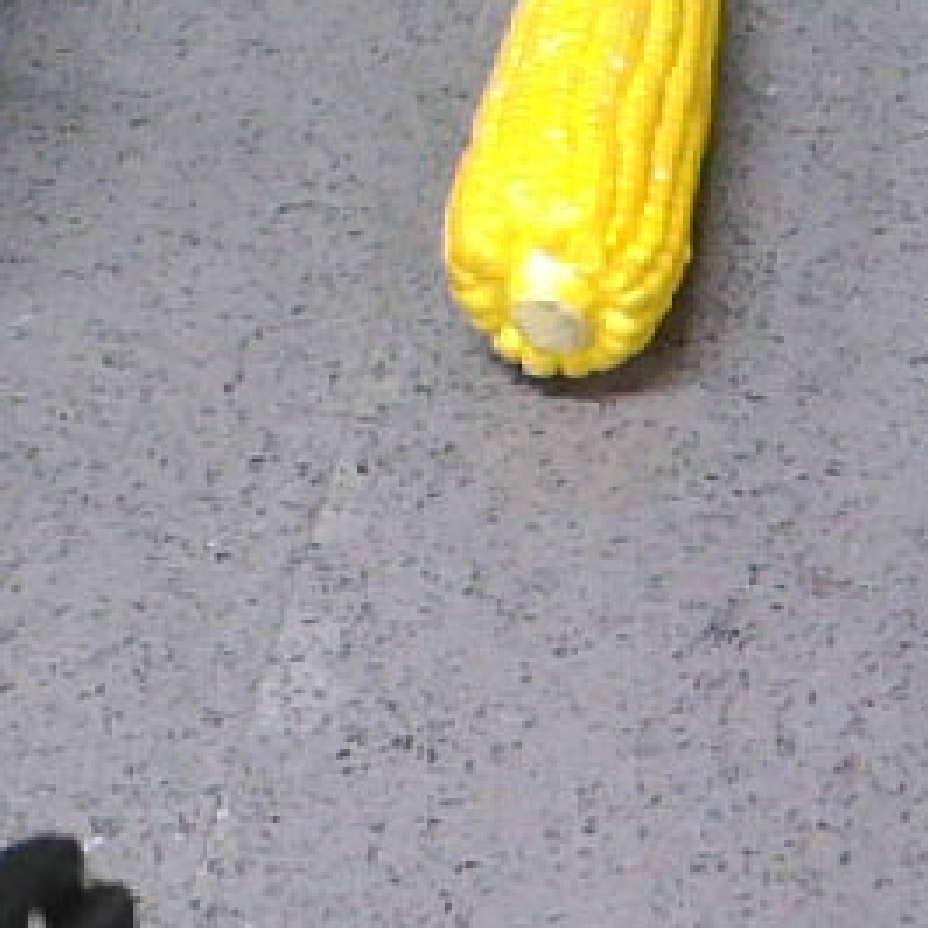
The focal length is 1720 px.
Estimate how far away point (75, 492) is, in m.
0.352
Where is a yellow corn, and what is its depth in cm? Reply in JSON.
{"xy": [576, 173], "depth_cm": 34.3}
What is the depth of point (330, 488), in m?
0.352
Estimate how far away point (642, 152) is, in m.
0.353
